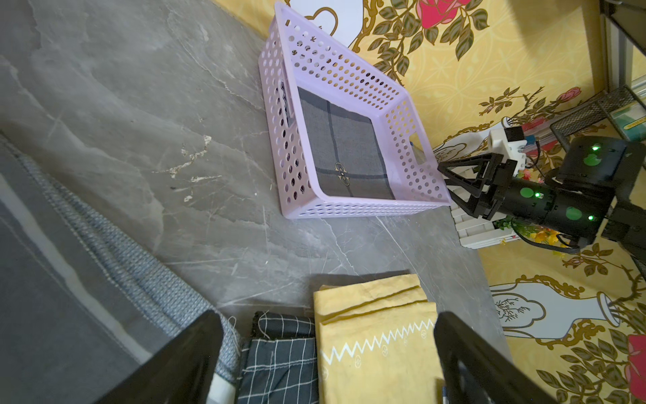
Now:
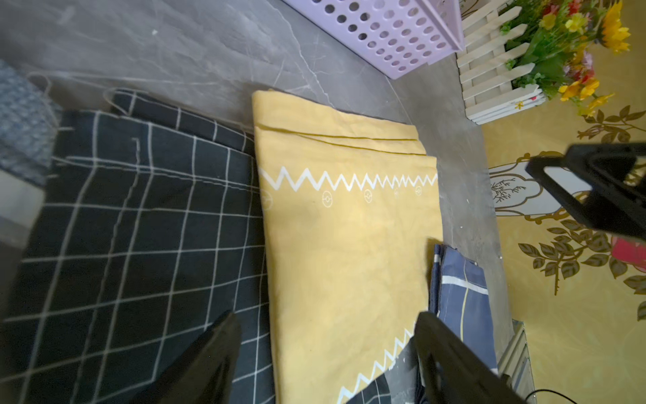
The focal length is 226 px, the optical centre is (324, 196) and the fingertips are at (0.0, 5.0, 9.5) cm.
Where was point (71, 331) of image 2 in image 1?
out of view
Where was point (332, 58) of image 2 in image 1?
[355, 238]
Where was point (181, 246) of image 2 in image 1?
out of view
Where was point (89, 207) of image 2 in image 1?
[253, 396]
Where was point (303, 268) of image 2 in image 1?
out of view
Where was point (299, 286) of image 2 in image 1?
out of view
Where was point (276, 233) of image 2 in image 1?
[329, 397]
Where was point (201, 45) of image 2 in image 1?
[286, 261]
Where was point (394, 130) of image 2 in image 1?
[400, 283]
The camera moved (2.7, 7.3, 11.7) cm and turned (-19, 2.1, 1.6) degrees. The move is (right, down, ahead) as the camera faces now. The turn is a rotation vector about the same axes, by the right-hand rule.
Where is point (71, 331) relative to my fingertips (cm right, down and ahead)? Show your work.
Match in image 1: out of view, so can't triangulate
Estimated depth ≈ 7.6 cm
Right of the camera ≈ -8.6 cm
Down from the camera ≈ 4.3 cm
From the fingertips = (right, down, depth) − fingertips = (-8.6, 4.3, 7.6) − (0.0, 5.0, 9.5) = (-8.6, -0.7, -1.9) cm
Would the fingertips close on that exact spot? no
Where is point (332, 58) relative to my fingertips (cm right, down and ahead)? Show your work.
Match in image 1: (355, 238)
Lens distortion: small, but non-square pixels can throw off triangulation
Estimated depth ≈ 22.7 cm
Right of the camera ≈ 0.7 cm
Down from the camera ≈ -12.9 cm
From the fingertips = (right, down, depth) − fingertips = (0.7, -12.9, 22.7) − (0.0, 5.0, 9.5) = (0.7, -17.9, 13.2) cm
Would the fingertips close on that exact spot? no
